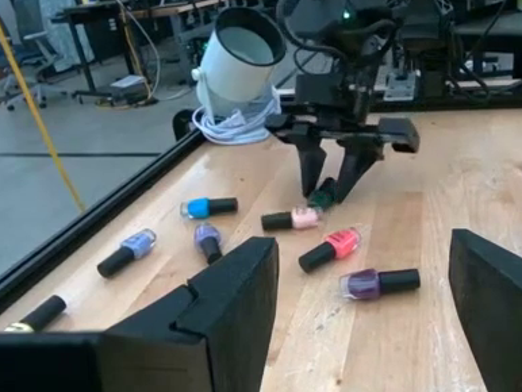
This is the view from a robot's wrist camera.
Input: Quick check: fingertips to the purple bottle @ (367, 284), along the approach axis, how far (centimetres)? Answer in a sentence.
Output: In the gripper's forward direction, the gap from the tips to the purple bottle @ (367, 284) measures 19 cm.
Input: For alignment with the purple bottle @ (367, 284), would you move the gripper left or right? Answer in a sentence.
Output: The lateral correction needed for the purple bottle @ (367, 284) is to the right.
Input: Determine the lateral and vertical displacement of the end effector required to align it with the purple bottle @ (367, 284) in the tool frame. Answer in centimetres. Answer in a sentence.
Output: The in-plane displacement from the gripper axis to the purple bottle @ (367, 284) amounts to 2 cm to the right and 15 cm down.
